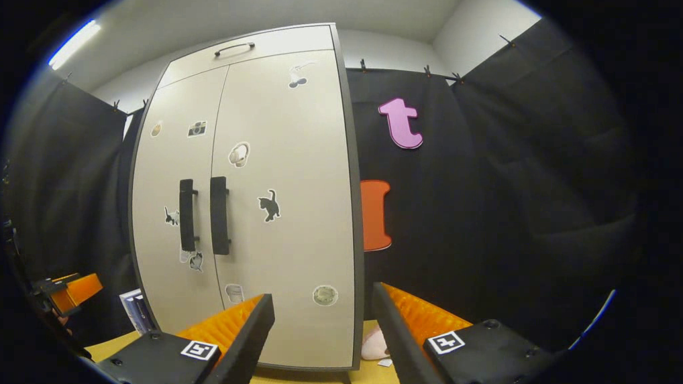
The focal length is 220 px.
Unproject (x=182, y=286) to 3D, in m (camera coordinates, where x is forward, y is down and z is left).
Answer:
(0.303, 0.218, 0.317)

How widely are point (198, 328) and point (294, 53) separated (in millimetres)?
528

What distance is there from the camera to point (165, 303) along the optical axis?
0.293m

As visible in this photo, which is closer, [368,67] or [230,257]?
[230,257]

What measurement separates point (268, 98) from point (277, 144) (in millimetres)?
114

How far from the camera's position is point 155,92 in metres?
0.348

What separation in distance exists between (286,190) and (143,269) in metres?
0.424

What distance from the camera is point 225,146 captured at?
13.29 inches

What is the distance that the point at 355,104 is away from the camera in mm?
894

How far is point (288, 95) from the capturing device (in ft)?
1.166

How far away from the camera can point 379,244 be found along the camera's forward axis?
0.844 metres

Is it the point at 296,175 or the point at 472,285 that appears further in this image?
the point at 472,285

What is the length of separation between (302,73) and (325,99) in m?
0.092

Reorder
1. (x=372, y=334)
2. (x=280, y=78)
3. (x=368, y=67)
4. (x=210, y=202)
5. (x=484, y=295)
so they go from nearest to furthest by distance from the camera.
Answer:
(x=210, y=202), (x=280, y=78), (x=372, y=334), (x=484, y=295), (x=368, y=67)

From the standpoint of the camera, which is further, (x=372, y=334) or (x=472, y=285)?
(x=472, y=285)

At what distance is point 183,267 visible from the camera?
1.012 feet

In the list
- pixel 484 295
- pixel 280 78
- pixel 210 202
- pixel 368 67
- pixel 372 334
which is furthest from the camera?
pixel 368 67

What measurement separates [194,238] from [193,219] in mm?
41

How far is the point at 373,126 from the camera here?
0.882m

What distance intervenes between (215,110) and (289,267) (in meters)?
0.372

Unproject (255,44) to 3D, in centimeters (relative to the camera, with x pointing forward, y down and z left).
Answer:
(37.3, -41.7, 19.3)

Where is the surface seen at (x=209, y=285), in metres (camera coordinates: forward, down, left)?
(0.308, 0.199, 0.242)

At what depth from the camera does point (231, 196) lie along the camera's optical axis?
328mm
